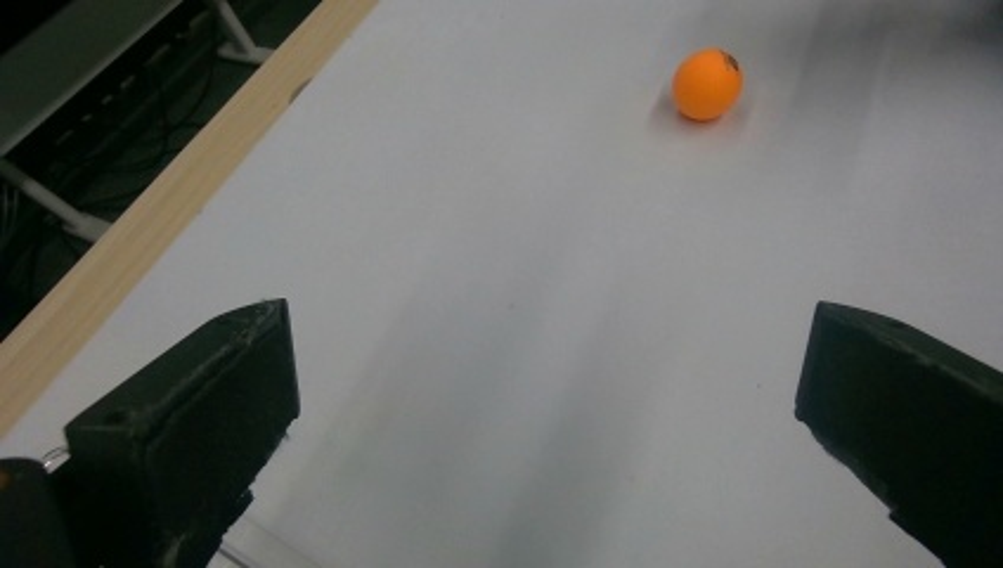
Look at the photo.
Looking at the picture, what's the actual width of the ball at (708, 84)?
Answer: 0.038 metres
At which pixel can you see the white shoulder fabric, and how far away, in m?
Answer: not in frame
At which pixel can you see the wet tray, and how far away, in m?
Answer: wet tray not found
